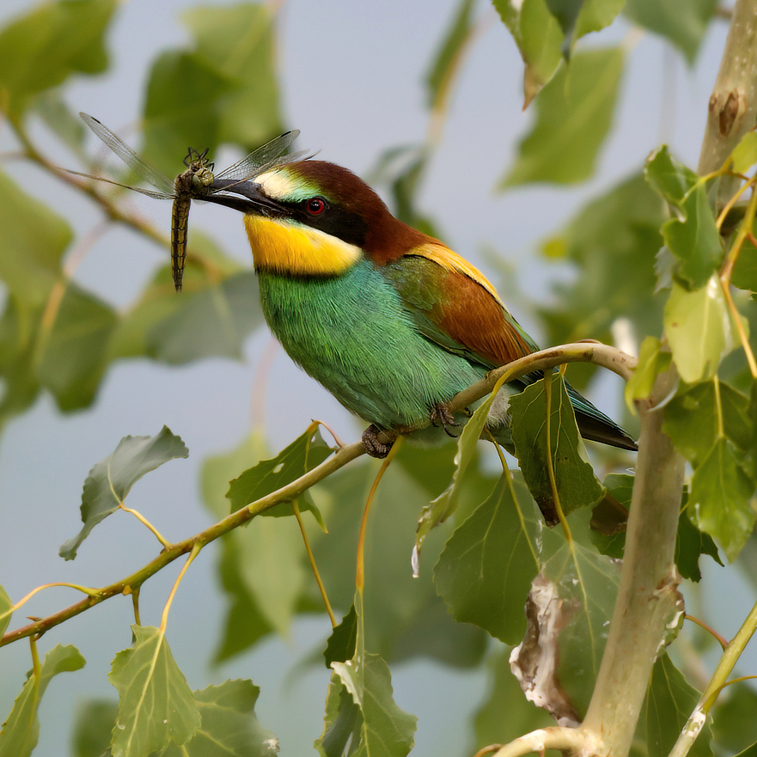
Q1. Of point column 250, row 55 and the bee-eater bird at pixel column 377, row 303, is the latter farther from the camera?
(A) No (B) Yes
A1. A

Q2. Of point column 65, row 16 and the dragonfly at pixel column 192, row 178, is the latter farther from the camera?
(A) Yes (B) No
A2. B

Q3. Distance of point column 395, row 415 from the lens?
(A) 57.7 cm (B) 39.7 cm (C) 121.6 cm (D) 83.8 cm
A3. A

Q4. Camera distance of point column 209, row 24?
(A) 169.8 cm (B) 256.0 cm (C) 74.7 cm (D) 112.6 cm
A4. C

